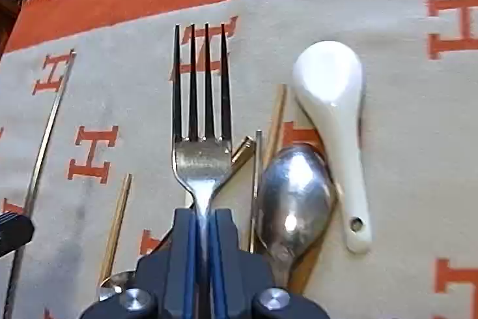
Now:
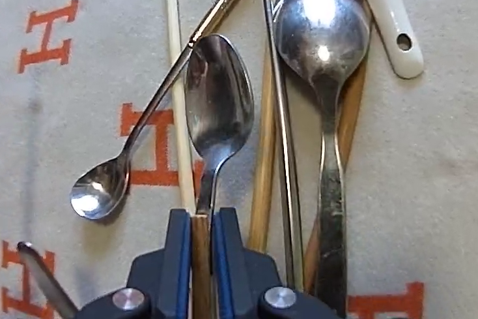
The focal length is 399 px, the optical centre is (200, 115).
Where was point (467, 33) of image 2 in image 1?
[416, 218]
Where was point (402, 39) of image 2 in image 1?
[355, 222]
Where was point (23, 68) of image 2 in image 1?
[71, 176]
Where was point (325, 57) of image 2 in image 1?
[290, 228]
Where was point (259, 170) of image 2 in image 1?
hidden
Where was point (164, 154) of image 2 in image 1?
hidden
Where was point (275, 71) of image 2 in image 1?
[252, 234]
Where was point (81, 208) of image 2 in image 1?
hidden
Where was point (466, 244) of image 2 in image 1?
out of view
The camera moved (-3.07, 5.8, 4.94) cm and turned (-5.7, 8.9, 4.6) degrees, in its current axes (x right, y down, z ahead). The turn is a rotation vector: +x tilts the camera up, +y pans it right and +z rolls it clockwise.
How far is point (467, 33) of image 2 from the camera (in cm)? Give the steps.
In image 1: (416, 218)
Lens distortion: too large to triangulate
Depth by eye ≈ 13.6 cm
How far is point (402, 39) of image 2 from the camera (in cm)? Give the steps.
In image 1: (355, 222)
Lens distortion: too large to triangulate
Depth by eye ≈ 14.4 cm
